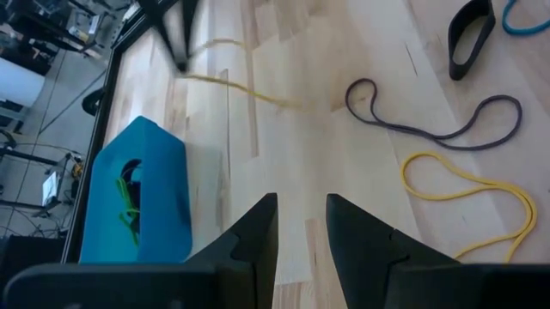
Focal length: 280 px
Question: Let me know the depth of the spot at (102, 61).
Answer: About 3.614 metres from the camera.

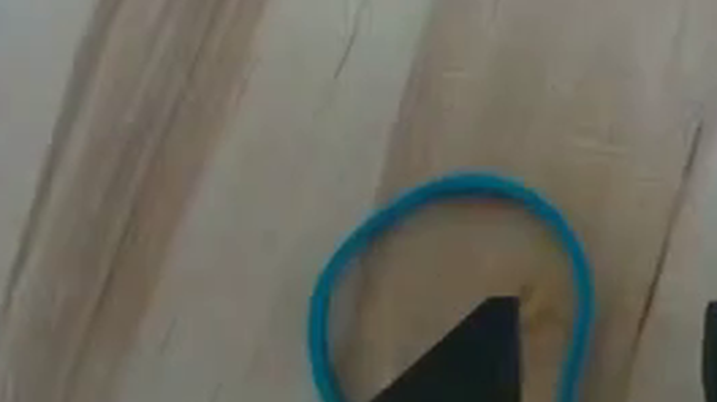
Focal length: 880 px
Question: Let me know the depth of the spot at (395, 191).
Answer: About 0.123 metres from the camera.

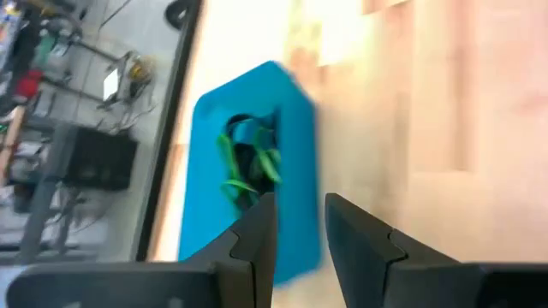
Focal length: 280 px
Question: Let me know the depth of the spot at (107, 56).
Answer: About 3.256 metres from the camera.

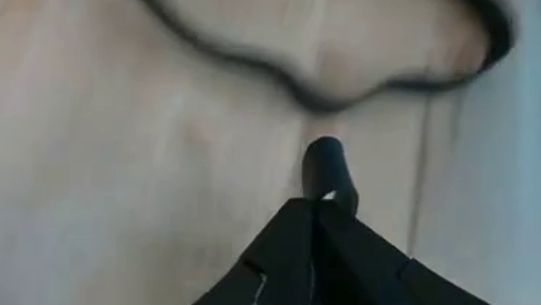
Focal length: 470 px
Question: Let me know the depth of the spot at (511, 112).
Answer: About 0.185 metres from the camera.

